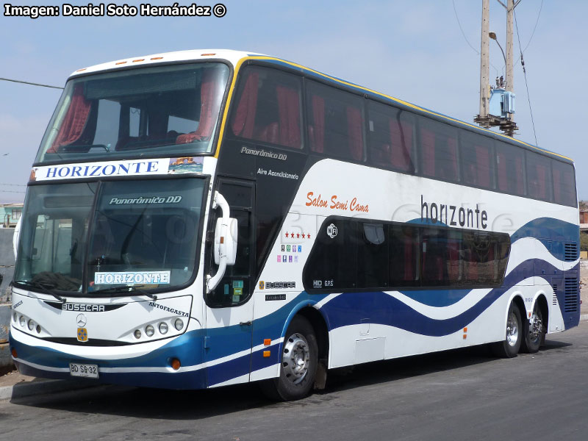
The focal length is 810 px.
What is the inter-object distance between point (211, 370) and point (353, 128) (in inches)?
176

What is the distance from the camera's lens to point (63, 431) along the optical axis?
8.15 metres

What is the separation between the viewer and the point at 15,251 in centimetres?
958

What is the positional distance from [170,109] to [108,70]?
1229mm

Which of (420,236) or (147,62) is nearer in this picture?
(147,62)

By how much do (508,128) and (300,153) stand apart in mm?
16630

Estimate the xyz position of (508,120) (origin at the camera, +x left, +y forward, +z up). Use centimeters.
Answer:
(-666, 2517, 311)

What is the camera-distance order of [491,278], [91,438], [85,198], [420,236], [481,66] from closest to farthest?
1. [91,438]
2. [85,198]
3. [420,236]
4. [491,278]
5. [481,66]

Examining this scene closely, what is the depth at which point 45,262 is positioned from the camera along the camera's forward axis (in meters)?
9.32

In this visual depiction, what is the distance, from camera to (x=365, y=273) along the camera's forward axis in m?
11.8

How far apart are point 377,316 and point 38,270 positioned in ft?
16.4

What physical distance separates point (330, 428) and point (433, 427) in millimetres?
1117

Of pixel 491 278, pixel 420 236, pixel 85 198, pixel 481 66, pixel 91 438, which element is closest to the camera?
pixel 91 438

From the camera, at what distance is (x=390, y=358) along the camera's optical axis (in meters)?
12.3

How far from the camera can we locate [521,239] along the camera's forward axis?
1678 cm

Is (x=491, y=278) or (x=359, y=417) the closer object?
(x=359, y=417)

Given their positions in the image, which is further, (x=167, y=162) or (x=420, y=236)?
(x=420, y=236)

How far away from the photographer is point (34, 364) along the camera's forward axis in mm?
9180

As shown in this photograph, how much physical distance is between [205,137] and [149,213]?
1.05 metres

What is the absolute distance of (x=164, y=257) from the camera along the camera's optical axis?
342 inches

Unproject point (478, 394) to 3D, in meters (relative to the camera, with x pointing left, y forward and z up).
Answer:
(-2.54, 11.21, -2.40)

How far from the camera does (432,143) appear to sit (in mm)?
13766

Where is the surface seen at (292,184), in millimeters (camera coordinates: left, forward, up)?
(23, 10250, 459)
